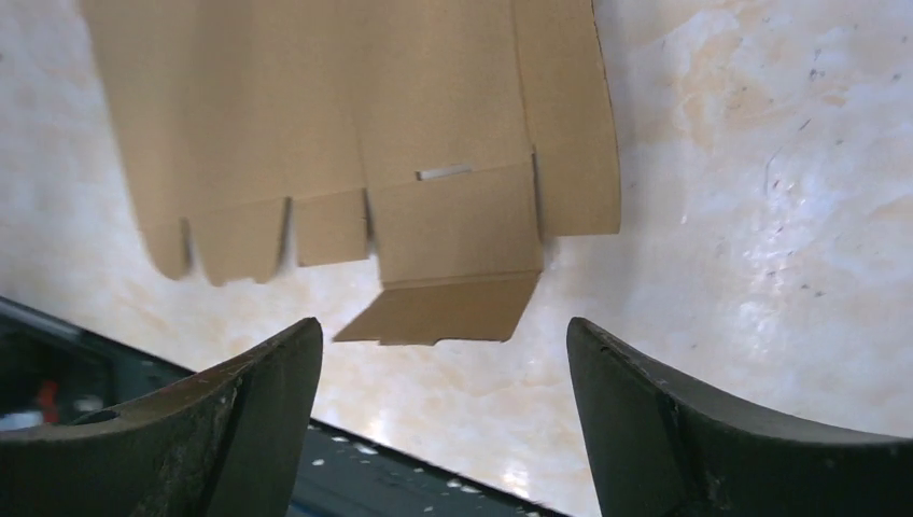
[request] How far is it, along the gripper's heading, from the fingertips to the cardboard located at x=407, y=115 in m? Roughly is fine. Leave out the unit.
[reply] 0.13
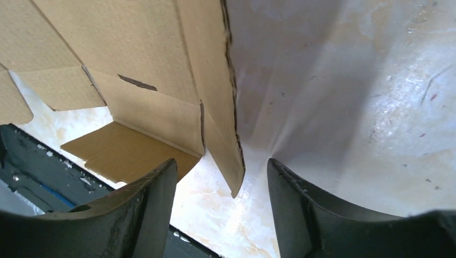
[request] How far is it, along the gripper's heading, from the fingertips to the cardboard located at x=127, y=55 in m? Roughly is fine. Leave out the unit.
[reply] 0.04
